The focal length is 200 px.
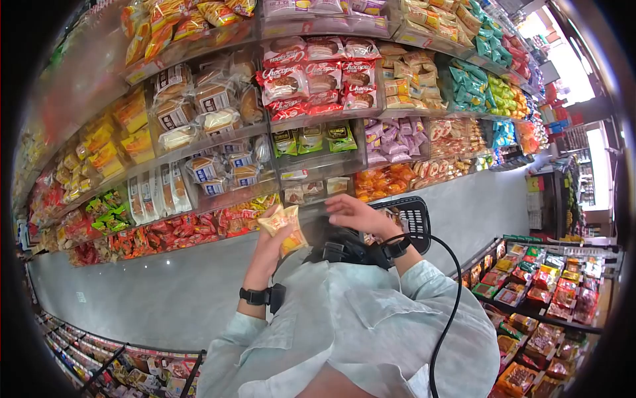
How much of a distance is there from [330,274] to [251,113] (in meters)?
0.413

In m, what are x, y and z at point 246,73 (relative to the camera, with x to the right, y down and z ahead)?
(-0.180, -0.301, 0.389)

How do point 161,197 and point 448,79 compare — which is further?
point 161,197

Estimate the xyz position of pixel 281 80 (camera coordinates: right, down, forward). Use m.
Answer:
(-0.086, -0.250, 0.367)

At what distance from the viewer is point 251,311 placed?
14.88 inches

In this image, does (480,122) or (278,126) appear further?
(480,122)

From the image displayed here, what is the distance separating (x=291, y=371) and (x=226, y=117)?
46.8cm

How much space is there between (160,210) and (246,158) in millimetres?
376

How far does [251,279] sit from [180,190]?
1.309 feet

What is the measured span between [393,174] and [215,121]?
767mm

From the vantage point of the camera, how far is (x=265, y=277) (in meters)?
0.415

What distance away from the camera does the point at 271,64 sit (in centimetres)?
35.6

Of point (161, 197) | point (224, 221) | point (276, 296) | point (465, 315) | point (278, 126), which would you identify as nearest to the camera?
point (465, 315)

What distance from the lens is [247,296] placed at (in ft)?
1.276

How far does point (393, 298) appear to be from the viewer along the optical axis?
11.63 inches

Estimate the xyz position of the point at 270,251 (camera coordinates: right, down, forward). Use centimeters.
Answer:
(-11.1, 10.7, 41.5)

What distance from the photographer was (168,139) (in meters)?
0.367

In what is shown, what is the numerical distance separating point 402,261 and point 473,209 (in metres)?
2.098

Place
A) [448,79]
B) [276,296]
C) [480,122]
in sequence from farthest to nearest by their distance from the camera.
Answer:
[480,122], [448,79], [276,296]

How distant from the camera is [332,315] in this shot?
27.5 cm

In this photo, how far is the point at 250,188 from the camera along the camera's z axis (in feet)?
2.477

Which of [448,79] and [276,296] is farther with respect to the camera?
[448,79]

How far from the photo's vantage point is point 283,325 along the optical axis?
280mm
